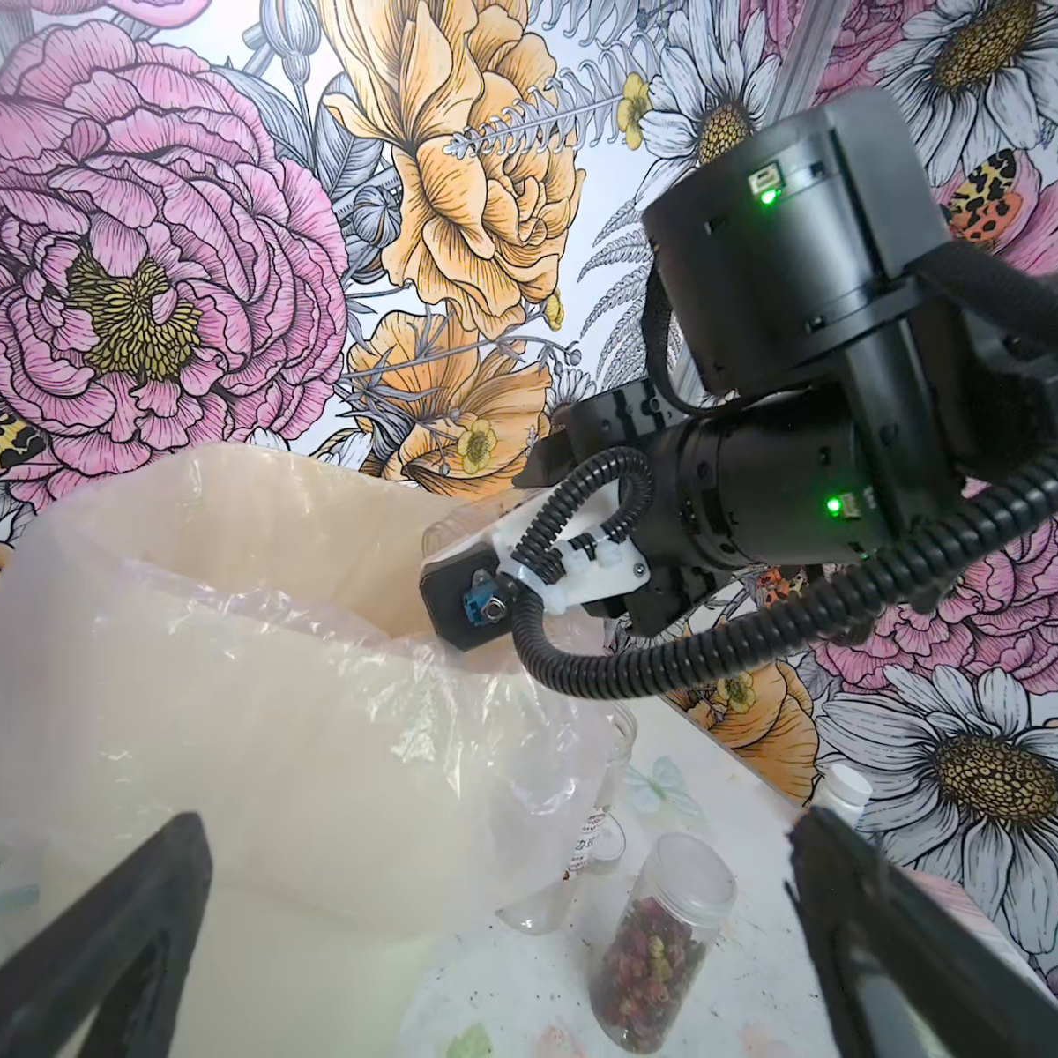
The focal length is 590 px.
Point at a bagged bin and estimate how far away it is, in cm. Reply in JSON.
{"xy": [206, 659], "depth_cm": 19.8}
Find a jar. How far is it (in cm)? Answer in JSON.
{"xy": [682, 894], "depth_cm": 36.5}
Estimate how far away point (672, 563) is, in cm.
25.6
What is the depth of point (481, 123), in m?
0.600
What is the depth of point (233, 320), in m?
0.524
